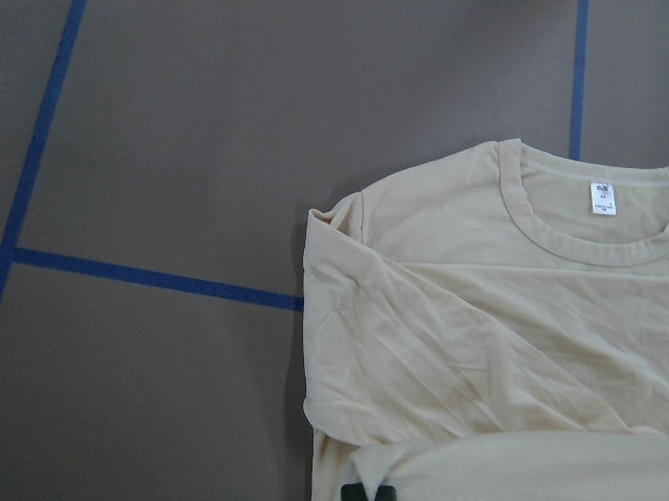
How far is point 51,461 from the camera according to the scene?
273 mm

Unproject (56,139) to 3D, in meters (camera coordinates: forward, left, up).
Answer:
(0.309, 0.177, 0.073)

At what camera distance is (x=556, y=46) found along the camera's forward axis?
0.393 meters

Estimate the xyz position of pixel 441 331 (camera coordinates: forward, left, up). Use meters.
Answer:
(0.332, -0.073, -0.053)

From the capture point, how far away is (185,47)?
0.337 metres

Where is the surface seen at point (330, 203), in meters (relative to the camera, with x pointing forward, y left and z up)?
(0.333, 0.003, 0.035)

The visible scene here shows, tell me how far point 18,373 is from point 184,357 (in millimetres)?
93

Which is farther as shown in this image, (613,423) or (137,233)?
(613,423)

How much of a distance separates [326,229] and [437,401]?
0.441 ft

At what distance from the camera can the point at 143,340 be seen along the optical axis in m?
0.295

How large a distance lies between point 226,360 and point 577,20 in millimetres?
387

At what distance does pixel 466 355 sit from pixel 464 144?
15.4 centimetres

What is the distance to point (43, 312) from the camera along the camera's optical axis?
0.944ft

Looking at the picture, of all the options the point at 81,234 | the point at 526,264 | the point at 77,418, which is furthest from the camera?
the point at 526,264

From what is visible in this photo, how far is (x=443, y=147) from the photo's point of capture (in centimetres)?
35.7

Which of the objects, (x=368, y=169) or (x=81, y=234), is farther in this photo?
(x=368, y=169)

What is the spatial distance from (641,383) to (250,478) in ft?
0.925

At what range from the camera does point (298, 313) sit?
31.4 cm

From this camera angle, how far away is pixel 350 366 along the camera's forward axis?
1.018 ft

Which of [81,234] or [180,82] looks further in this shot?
[180,82]

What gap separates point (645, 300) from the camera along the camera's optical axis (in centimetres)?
35.7

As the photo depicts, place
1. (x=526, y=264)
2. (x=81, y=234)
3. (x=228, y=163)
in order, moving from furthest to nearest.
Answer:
(x=526, y=264) > (x=228, y=163) > (x=81, y=234)

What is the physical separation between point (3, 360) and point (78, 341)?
41mm
